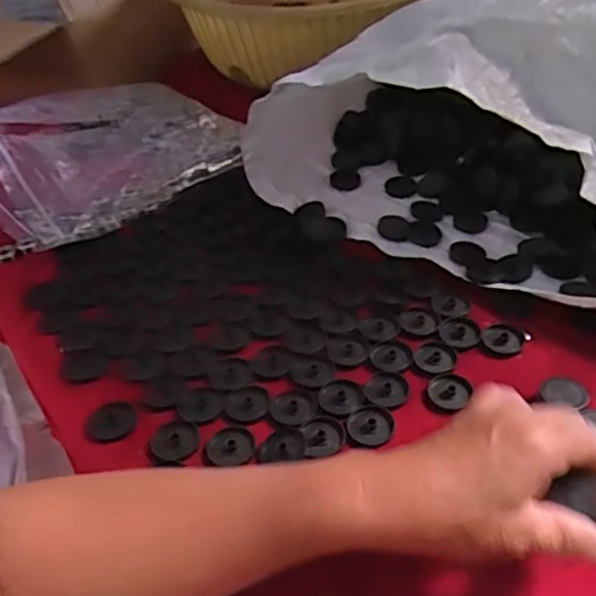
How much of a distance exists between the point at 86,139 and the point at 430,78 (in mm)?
390

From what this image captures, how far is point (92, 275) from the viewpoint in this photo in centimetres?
58.1

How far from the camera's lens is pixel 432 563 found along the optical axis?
0.342 metres

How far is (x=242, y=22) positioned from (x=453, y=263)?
0.387 meters

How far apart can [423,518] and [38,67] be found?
76.2 cm

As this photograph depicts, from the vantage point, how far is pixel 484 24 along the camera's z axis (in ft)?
1.581

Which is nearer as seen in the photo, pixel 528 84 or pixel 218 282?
pixel 528 84

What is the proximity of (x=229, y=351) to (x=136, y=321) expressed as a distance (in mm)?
92

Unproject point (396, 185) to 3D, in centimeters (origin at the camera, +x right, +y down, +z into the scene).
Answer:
(10.3, -11.5, 64.1)

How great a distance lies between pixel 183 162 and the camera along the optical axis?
0.680m

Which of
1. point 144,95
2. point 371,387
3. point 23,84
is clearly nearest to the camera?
point 371,387

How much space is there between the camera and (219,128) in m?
0.737

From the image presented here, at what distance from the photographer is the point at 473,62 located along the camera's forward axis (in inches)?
19.05

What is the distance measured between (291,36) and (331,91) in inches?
4.35

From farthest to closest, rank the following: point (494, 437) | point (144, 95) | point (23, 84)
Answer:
point (23, 84) > point (144, 95) > point (494, 437)

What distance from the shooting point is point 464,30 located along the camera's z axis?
481 mm

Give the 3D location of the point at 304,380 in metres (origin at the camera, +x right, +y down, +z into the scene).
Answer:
(0.005, 0.063, 0.457)

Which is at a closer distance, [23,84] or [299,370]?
[299,370]

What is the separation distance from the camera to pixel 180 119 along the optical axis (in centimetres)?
73.8

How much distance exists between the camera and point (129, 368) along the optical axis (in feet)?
1.598

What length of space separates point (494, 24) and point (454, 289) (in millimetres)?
206

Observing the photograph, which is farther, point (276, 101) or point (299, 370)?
point (276, 101)

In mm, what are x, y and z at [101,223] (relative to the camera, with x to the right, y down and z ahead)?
(-188, -70, 620)
